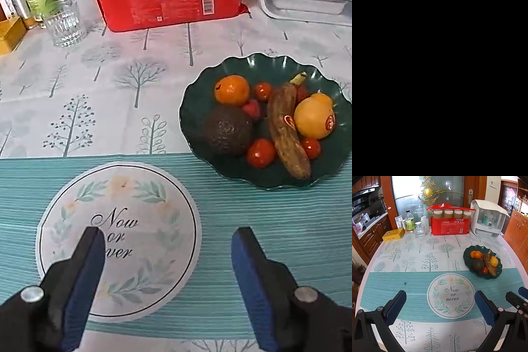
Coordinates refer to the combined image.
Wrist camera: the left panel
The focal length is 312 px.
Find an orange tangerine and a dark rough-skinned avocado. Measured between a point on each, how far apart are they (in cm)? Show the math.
Orange tangerine: at (231, 90), depth: about 37.7 cm
Dark rough-skinned avocado: at (227, 131), depth: about 35.2 cm
Gap in the image plane: about 5.5 cm
Depth gap = 37.7 - 35.2 = 2.5 cm
Distance = sqrt(gap in the image plane^2 + depth gap^2) = sqrt(5.5^2 + 2.5^2) = 6.0 cm
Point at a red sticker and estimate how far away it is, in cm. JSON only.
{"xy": [329, 123], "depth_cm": 35.0}
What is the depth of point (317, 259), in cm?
29.6
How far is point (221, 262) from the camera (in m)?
0.314
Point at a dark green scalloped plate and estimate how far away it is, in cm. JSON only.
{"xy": [269, 121], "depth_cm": 37.5}
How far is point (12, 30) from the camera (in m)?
0.660
